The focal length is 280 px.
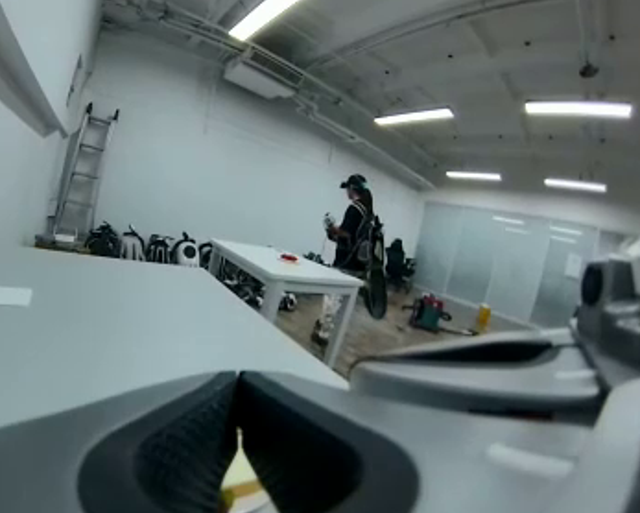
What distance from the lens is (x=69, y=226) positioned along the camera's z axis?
7.447 feet

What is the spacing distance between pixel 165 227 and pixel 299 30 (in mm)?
3007

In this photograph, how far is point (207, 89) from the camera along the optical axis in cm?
316.6

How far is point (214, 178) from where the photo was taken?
3465mm

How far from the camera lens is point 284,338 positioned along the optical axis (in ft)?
1.843

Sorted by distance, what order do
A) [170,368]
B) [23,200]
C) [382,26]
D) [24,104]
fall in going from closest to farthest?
[170,368], [24,104], [23,200], [382,26]

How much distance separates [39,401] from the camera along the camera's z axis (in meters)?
0.170

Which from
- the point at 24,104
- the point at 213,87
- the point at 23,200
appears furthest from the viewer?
the point at 213,87

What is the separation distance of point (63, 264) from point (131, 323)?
0.334 meters

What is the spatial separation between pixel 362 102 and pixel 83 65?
14.527 feet

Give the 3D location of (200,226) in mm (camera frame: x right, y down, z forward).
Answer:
(-1570, -401, 3435)

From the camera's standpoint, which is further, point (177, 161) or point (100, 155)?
point (177, 161)

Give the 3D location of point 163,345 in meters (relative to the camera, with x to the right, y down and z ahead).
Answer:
(-0.232, 0.145, 0.373)

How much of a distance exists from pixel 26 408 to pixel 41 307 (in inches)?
9.62

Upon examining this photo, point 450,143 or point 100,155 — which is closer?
point 100,155

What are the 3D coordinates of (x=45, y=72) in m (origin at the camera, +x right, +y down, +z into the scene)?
(-1.387, -1.006, 0.812)

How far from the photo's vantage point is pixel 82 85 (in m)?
1.955

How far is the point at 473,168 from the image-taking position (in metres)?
6.375

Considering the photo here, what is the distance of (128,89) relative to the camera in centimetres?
244.1

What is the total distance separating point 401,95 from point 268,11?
3082mm

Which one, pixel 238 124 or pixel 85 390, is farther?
pixel 238 124

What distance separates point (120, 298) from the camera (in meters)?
0.464

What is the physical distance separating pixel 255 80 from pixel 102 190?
249.6 cm
